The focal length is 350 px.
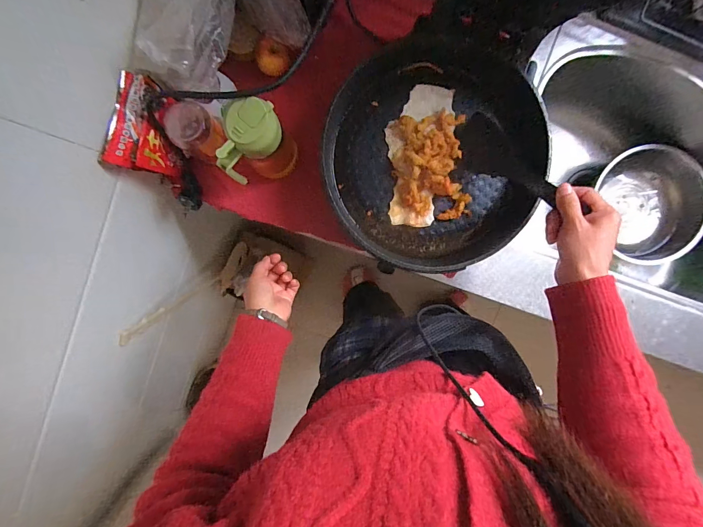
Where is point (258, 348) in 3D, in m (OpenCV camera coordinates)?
(-0.124, 0.112, 0.463)

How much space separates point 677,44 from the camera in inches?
21.98

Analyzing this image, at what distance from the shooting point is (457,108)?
52.2cm

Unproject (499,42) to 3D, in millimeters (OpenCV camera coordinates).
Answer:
(201, -298, 473)

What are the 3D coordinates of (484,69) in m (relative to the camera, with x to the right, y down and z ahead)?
(0.188, -0.274, 0.494)

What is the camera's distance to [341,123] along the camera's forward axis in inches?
20.35

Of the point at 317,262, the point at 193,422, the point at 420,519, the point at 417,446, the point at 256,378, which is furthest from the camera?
the point at 317,262

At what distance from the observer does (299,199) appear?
630 mm

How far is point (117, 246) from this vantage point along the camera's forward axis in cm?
51.0

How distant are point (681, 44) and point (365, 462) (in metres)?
0.77

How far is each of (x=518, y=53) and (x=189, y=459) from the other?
0.64 meters

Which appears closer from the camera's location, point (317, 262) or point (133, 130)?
point (133, 130)

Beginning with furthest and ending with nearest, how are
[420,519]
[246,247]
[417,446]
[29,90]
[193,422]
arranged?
[246,247] > [193,422] > [29,90] > [417,446] > [420,519]

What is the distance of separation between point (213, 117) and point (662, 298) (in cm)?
80.4

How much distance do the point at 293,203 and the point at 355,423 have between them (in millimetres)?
436

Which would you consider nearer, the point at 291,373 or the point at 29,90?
the point at 29,90

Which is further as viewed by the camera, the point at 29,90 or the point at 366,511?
the point at 29,90

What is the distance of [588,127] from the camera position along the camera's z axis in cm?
78.7

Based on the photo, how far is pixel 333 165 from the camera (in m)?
0.52

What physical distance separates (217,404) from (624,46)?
0.84 m

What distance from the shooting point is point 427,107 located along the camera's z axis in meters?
0.52

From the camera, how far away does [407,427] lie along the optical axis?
0.27 metres

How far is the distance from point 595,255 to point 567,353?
11.5cm
